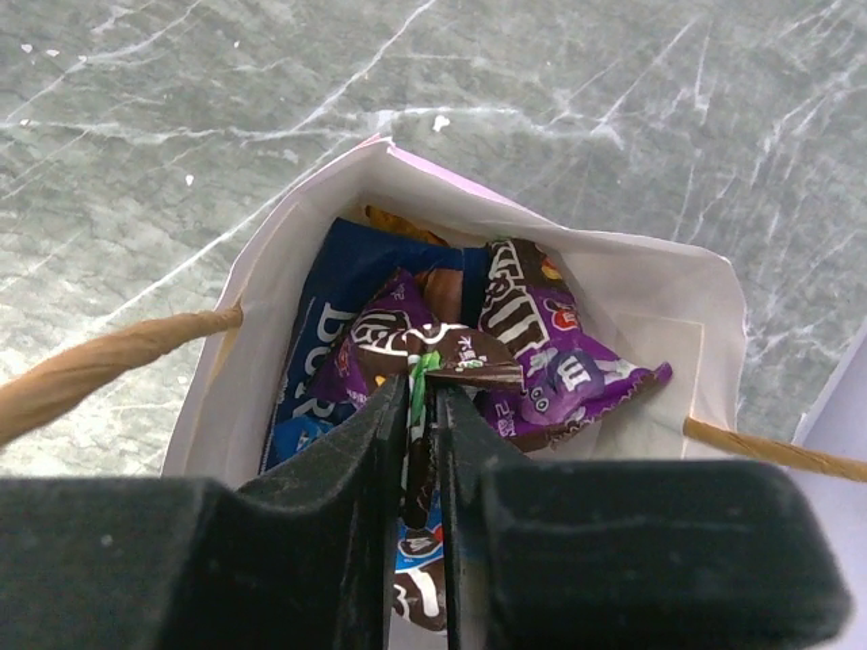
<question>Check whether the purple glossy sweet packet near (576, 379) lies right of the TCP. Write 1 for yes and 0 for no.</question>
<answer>1</answer>
